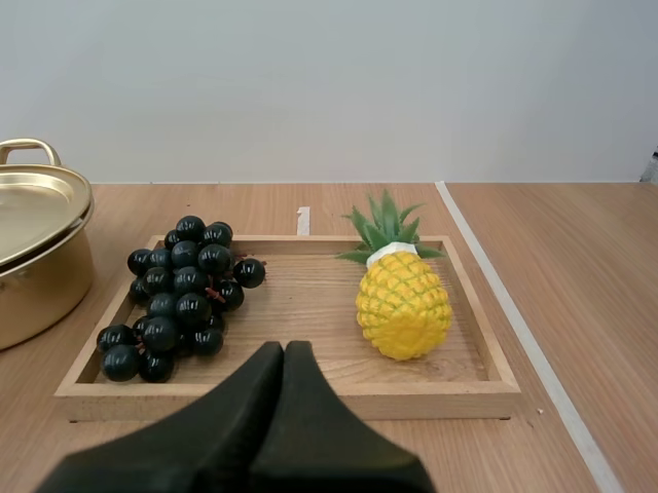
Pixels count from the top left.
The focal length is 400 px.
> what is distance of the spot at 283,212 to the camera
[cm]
43.1
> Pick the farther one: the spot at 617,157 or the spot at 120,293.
spot at 617,157
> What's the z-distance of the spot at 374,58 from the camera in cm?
40.8
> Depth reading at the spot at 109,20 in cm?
37.9
